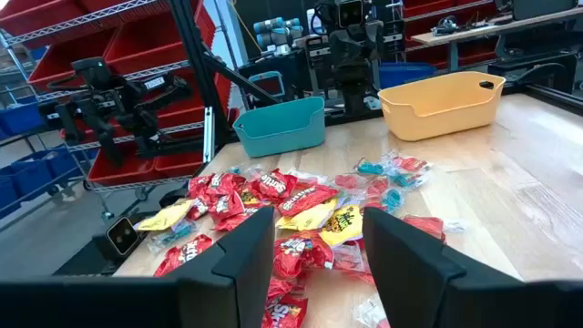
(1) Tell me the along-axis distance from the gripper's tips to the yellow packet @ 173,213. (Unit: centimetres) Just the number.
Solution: 31.0
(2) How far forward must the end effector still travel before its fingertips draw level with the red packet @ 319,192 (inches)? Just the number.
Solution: 11.5
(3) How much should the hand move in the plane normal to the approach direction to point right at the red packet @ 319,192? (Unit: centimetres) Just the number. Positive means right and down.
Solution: [2.9, 13.0]
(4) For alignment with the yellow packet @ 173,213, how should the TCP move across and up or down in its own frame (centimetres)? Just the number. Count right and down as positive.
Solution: [-19.7, 17.6]
